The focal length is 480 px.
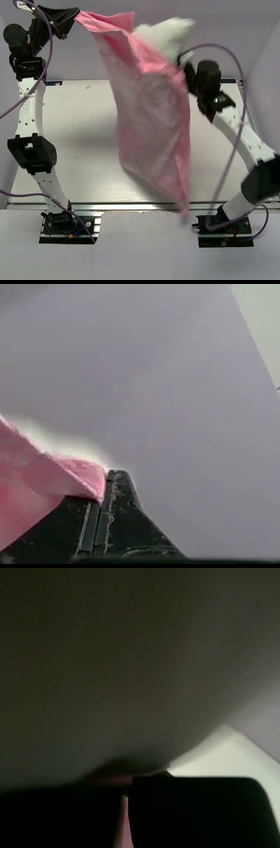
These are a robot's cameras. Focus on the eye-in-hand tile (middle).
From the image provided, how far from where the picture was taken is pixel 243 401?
3.108 ft

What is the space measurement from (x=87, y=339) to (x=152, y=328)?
0.414 ft

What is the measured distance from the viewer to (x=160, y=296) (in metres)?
0.925

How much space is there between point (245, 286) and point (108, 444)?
3.093 ft

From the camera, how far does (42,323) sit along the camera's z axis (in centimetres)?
90.7

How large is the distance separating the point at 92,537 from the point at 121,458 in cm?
84.0

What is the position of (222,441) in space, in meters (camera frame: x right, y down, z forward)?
(0.161, 0.034, 0.945)

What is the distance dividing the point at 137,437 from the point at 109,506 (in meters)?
0.822

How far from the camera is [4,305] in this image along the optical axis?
89.2 centimetres

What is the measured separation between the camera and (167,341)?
0.930m

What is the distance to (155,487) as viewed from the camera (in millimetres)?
936

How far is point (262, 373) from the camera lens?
0.951 m

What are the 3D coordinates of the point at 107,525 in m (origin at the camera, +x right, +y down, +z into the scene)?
(-0.007, 0.020, 0.096)

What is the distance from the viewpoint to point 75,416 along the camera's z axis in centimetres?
91.9

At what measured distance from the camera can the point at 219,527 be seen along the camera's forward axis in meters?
0.949

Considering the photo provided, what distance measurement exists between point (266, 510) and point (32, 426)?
48.6 cm

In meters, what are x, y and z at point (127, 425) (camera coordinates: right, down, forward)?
(-0.024, 0.003, 0.927)

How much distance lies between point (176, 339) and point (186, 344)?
0.070ft
